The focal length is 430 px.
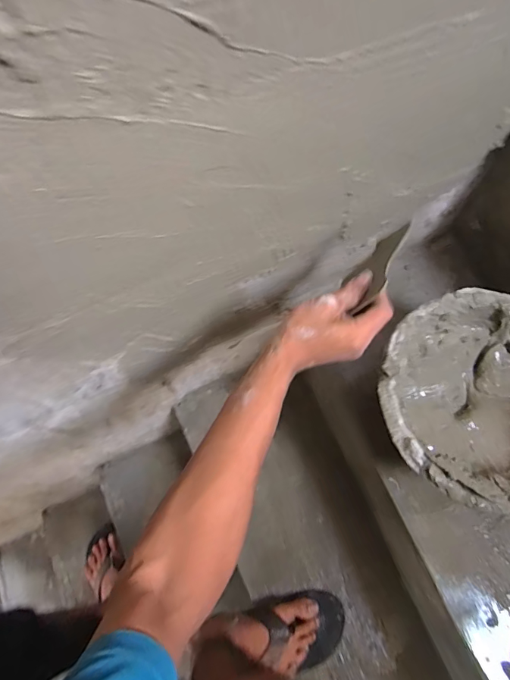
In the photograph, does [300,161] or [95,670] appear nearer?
[95,670]

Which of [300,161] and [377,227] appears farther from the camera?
[377,227]

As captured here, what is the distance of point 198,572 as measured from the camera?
354 millimetres

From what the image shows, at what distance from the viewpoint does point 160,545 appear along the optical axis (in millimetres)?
364

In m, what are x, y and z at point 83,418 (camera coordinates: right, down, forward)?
(-0.297, 0.138, 0.743)

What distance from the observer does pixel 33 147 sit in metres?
0.32

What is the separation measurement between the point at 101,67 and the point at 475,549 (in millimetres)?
678

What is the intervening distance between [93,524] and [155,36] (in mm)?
1332

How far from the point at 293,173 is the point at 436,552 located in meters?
0.53

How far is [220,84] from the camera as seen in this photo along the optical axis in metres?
0.33

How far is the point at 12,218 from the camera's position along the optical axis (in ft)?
1.18

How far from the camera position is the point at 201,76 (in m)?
0.32

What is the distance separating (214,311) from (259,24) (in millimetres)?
366

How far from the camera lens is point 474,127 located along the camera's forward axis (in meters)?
0.51

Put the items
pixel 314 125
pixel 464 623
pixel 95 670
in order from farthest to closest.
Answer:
pixel 464 623
pixel 314 125
pixel 95 670

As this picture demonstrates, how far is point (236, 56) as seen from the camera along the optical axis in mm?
312

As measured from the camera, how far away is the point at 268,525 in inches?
32.58

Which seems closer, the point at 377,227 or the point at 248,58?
the point at 248,58

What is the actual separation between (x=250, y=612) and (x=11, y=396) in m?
0.54

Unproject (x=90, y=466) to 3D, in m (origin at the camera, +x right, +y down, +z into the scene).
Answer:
(-0.411, 0.320, 1.066)

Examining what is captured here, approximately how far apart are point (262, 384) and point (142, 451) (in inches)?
29.83

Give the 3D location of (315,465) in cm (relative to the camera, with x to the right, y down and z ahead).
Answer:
(12.2, 25.2, 83.6)

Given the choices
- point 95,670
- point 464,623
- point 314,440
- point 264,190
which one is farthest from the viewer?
point 314,440
